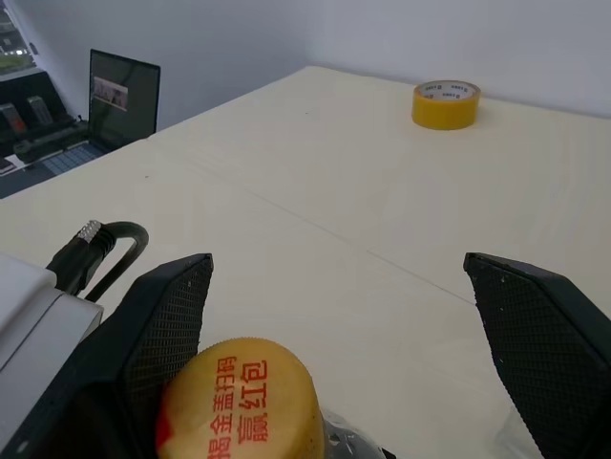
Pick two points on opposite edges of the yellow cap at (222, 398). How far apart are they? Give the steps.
Physical size ≈ 2.8 cm
Edge pixels: (162, 398), (317, 398)
Apparent size = 317 - 162 = 155 px
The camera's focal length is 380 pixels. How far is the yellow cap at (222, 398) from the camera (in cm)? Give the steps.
Distance from the camera = focal length * physical size / apparent size = 380 * 2.8 / 155 = 6.9 cm
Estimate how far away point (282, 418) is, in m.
0.067
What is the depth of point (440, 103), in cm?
47.6
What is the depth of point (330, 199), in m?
0.405
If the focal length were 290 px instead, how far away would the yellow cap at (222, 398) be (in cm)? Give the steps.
Distance from the camera = focal length * physical size / apparent size = 290 * 2.8 / 155 = 5.2 cm
